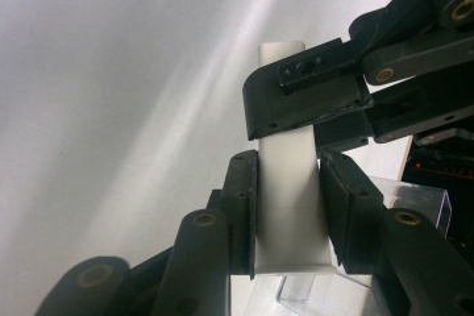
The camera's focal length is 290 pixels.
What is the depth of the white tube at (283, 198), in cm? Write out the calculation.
Real size ≈ 4.0 cm
Endpoints: (274, 136), (295, 272)
Apparent size = sqrt((295 - 274)^2 + (272 - 136)^2) = 138 px
Depth = focal length * real size / apparent size = 290 * 4.0 / 138 = 8.4 cm
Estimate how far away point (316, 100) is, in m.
0.088
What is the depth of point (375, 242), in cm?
7.1
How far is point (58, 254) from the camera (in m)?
0.118
